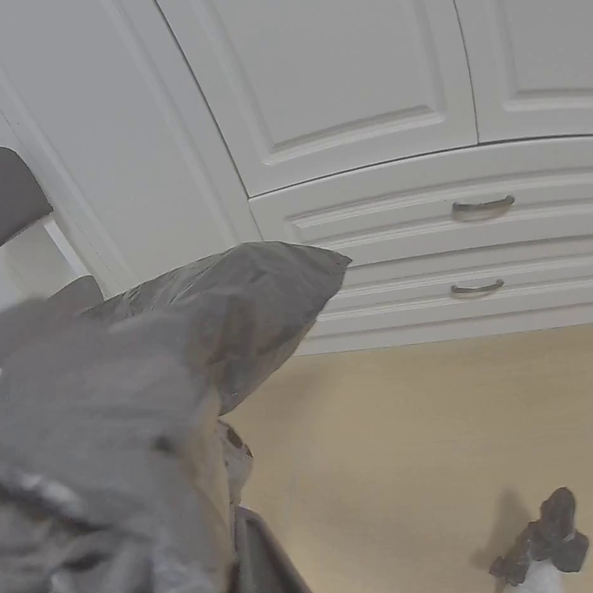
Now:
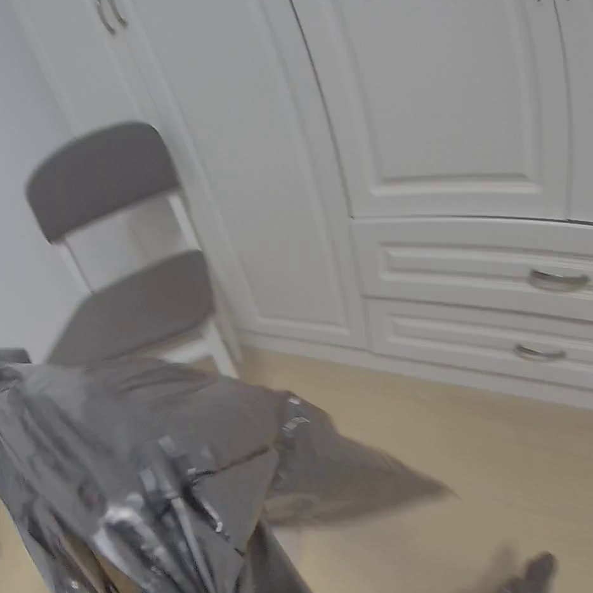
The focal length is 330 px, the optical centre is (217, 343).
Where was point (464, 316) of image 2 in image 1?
[390, 273]
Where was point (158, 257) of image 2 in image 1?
[47, 294]
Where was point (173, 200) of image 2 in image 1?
[49, 226]
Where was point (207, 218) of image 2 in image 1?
[89, 237]
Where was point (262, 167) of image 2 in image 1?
[138, 164]
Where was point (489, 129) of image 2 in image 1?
[377, 67]
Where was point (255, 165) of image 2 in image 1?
[130, 164]
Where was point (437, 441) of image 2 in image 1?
[398, 409]
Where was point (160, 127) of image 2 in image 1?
[19, 148]
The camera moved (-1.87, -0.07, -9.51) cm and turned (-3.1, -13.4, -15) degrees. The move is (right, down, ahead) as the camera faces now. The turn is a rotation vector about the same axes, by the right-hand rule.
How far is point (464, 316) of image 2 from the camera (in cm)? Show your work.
Match in image 1: (390, 273)
Lens distortion: too large to triangulate
Depth ~ 58.9 cm
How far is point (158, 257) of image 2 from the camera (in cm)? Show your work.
Match in image 1: (47, 294)
Lens distortion: too large to triangulate
Depth ~ 109.1 cm
